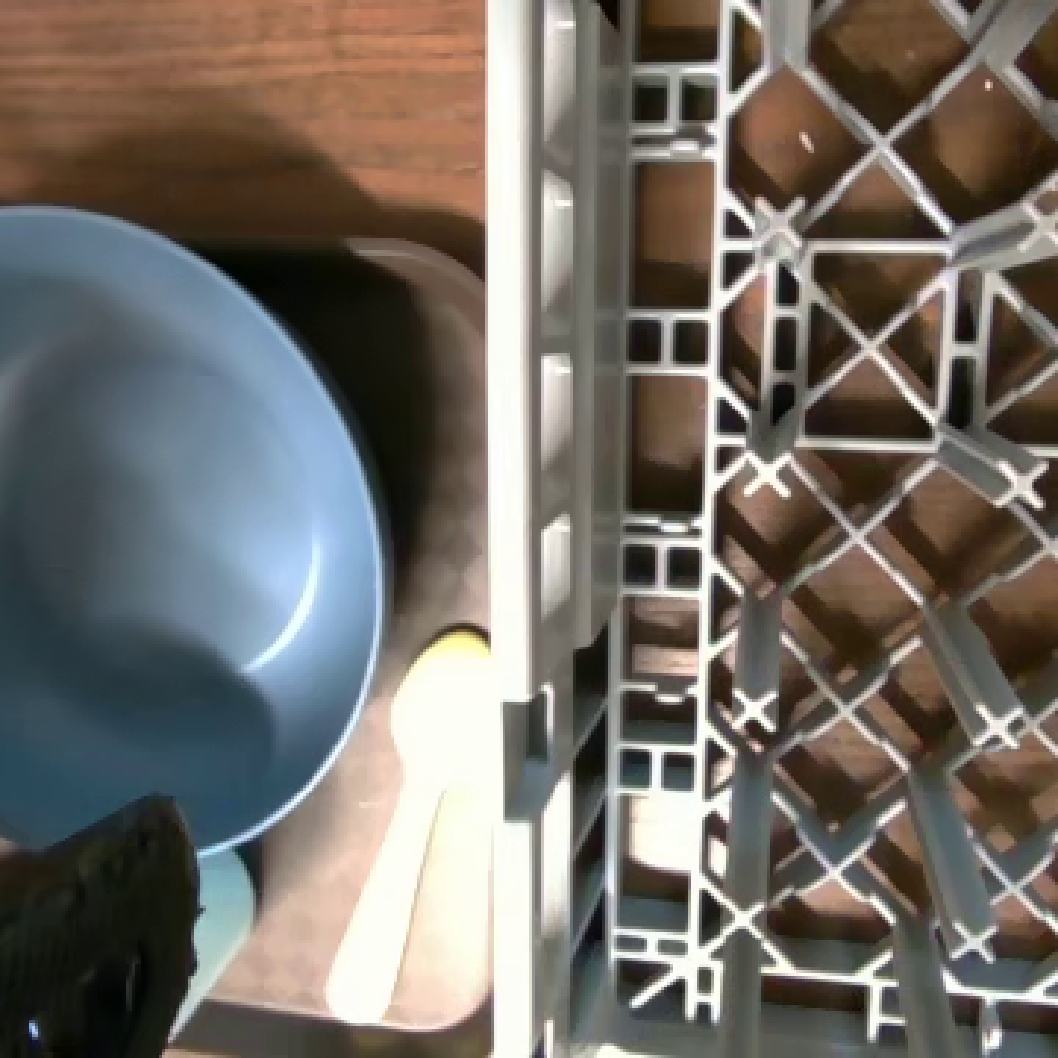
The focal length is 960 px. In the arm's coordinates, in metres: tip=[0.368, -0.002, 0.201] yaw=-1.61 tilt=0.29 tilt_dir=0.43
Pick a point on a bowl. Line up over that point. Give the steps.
Bowl: at (83, 524)
Going straight down, the gripper lands at: (724, 533)
Gap right in the picture ~ -0.222 m
Gap up in the picture ~ -0.006 m
Picture right, in the arm's axes = (cos(yaw), sin(yaw)) = (cos(-1.61), sin(-1.61)) = (-0.039, -0.999)
Picture up, in the arm's axes = (-sin(yaw), cos(yaw)) = (0.999, -0.039)
Move = gap right * picture right + gap up * picture up = -0.222 * (-0.039, -0.999) + (-0.006) * (0.999, -0.039) = (0.003, 0.222) m
Goal = tip + move = (0.368, -0.002) + (0.003, 0.222) = (0.371, 0.220) m
Length of the move = sqrt(0.003**2 + 0.222**2) = 0.222 m
Lined up before the move (within 0.02 m)? 0.222 >= 0.02, so no
